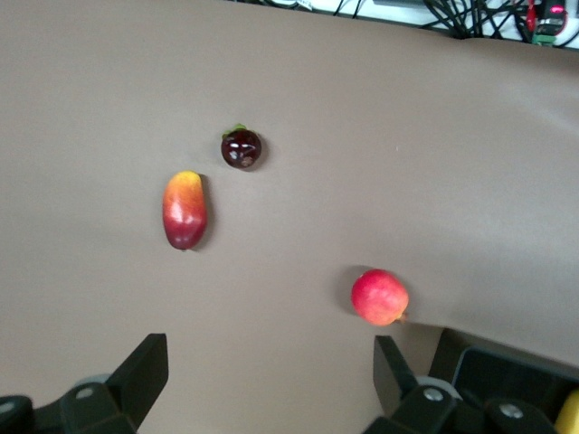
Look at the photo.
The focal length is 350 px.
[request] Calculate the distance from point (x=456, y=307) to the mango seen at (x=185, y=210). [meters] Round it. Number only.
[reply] 0.44
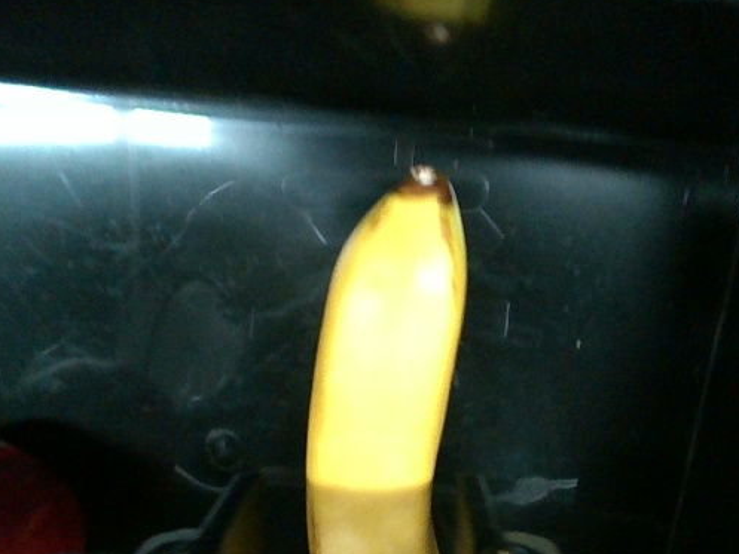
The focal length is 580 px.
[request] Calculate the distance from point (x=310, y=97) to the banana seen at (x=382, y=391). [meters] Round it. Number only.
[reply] 0.08
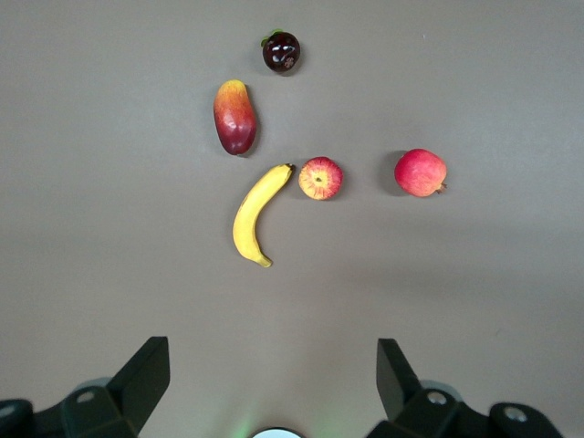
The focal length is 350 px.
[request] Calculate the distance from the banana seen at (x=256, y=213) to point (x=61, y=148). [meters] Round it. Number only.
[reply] 0.39
